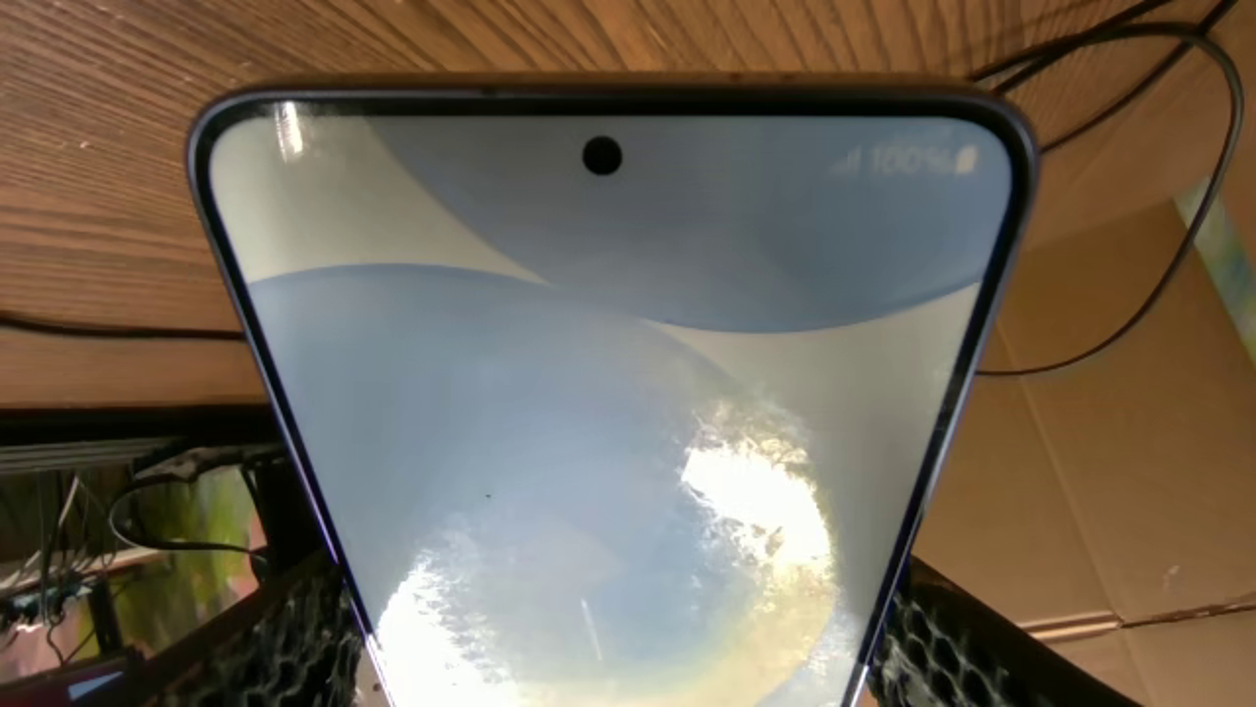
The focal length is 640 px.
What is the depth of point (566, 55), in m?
0.19
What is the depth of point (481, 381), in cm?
7.3
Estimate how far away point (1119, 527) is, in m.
0.73
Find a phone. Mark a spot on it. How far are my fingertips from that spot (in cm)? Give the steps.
Where the fingertips would meet: at (623, 580), depth ≈ 9.5 cm
Phone: at (617, 301), depth ≈ 6.7 cm
Ahead = object depth − fingertip depth = 6.7 − 9.5 = -2.8 cm
Right of the fingertips ≈ 0.0 cm
Down from the fingertips ≈ -3.9 cm
Total distance = √(ahead² + right² + down²) = √((-2.8)² + 0.0² + (-3.9)²) = 4.8 cm
